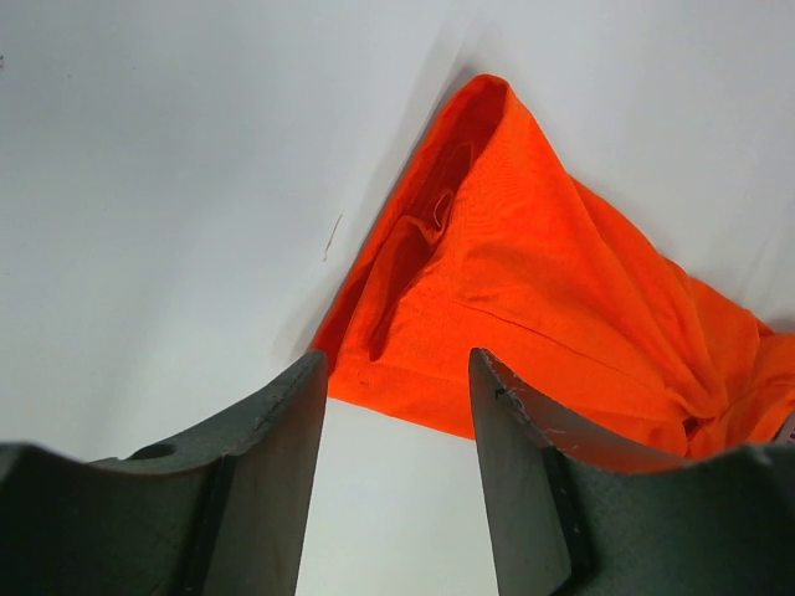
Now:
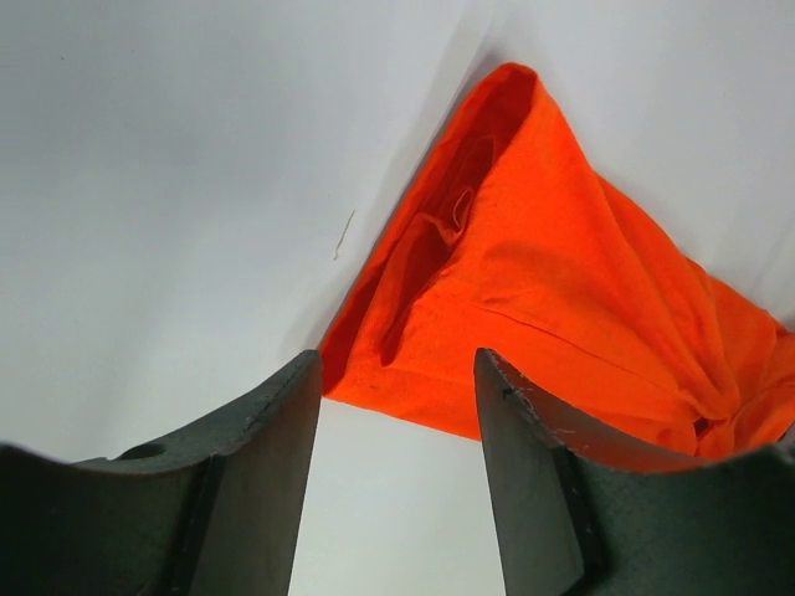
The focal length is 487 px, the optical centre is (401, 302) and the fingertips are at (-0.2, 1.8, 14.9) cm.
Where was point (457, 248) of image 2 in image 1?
[438, 247]
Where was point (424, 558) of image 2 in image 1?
[420, 557]
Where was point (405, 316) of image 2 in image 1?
[392, 312]
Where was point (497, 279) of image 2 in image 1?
[480, 278]
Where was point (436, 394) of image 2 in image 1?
[426, 391]
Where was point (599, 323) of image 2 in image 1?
[582, 321]
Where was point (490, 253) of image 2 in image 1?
[471, 253]
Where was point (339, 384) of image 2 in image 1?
[330, 380]
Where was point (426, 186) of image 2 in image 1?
[409, 191]
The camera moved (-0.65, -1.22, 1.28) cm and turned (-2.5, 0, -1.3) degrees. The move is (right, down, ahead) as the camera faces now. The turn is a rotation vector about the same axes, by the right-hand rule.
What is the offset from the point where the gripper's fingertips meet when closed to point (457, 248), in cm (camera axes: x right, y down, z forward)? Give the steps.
Match in image 1: (438, 247)
Lens distortion: small
With the camera's turn undone = (438, 247) rotated by (2.5, 0, 1.3) degrees = (440, 226)
Disparity in y = 226 − 248 = -22 px
Pixels from centre = 226 − 302 = -76 px
Depth = (focal length × move down − pixels from centre × move ahead) / disparity = (487 × (-1.22) − (-76) × 1.28) / (-22) = (-594.14 − (-97.28)) / (-22) = -496.86 / (-22) = 22.6 cm
Right of the camera = (x − centre x) × depth / focal length = (457 − 401) × 22.6 / 487 = 2.6 cm
Down from the camera = (y − centre y) × depth / focal length = (248 − 302) × 22.6 / 487 = -2.5 cm
Offset = (right, down, depth) − fingertips = (2.6, -2.5, 22.6) − (-0.2, 1.8, 14.9) = (2.8, -4.3, 7.7) cm
Would closing now pinch that exact spot? no
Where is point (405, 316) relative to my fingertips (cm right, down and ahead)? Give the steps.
Match in image 1: (392, 312)
Lens distortion: small
With the camera's turn undone = (392, 312) rotated by (2.5, 0, 1.3) degrees = (392, 291)
Disparity in y = 291 − 316 = -25 px
Pixels from centre = 291 − 302 = -11 px
Depth = (focal length × move down − pixels from centre × move ahead) / disparity = (487 × (-1.22) − (-11) × 1.28) / (-25) = (-594.14 − (-14.08)) / (-25) = -580.06 / (-25) = 23.2 cm
Right of the camera = (x − centre x) × depth / focal length = (405 − 401) × 23.2 / 487 = 0.2 cm
Down from the camera = (y − centre y) × depth / focal length = (316 − 302) × 23.2 / 487 = 0.7 cm
Offset = (right, down, depth) − fingertips = (0.2, 0.7, 23.2) − (-0.2, 1.8, 14.9) = (0.4, -1.1, 8.3) cm
Would closing now pinch that exact spot? no
